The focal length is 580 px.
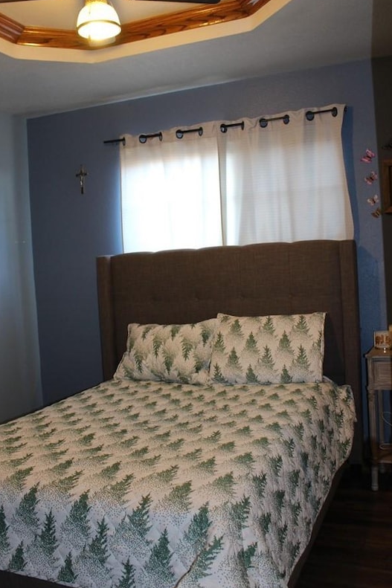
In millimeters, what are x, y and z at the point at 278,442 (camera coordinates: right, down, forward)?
(299, 539, 2131)

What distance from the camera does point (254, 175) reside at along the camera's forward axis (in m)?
3.66

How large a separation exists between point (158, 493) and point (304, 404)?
1049 millimetres

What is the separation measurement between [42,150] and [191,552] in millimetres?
3457

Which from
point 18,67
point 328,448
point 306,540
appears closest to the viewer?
point 306,540

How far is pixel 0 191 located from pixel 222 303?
1867 mm

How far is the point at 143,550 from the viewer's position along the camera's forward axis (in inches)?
65.9

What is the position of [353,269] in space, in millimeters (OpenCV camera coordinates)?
(884, -139, 3270)

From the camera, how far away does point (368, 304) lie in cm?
347

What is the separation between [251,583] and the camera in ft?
5.33

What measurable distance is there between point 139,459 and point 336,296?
173cm

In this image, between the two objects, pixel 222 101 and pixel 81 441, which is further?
pixel 222 101

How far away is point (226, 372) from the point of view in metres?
3.06

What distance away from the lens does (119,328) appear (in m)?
3.80

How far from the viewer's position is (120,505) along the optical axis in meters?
1.72

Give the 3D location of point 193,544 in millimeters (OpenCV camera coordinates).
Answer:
(-7, 694, 1631)

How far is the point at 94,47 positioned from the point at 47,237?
63.0 inches

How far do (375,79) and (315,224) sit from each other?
91cm

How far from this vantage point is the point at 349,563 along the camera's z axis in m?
2.41

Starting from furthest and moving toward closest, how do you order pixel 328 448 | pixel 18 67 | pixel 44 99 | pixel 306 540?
pixel 44 99
pixel 18 67
pixel 328 448
pixel 306 540

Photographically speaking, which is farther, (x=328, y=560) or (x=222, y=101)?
(x=222, y=101)

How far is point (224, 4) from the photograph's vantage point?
9.51ft

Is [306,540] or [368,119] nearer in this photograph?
[306,540]
